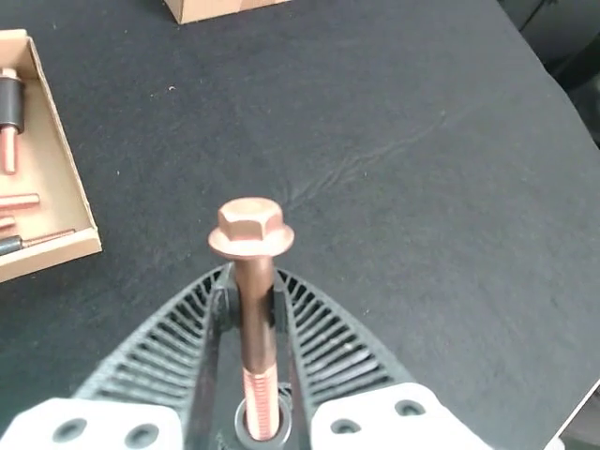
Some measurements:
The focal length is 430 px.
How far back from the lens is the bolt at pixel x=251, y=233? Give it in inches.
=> Approximately 4.4 in.
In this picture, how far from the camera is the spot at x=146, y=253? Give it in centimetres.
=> Approximately 28.8 cm.
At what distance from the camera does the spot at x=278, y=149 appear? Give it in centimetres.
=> Approximately 33.7 cm.
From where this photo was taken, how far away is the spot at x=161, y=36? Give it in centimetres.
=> Approximately 33.6 cm.
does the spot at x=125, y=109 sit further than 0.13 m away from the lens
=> Yes.
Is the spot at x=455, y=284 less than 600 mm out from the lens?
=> Yes.
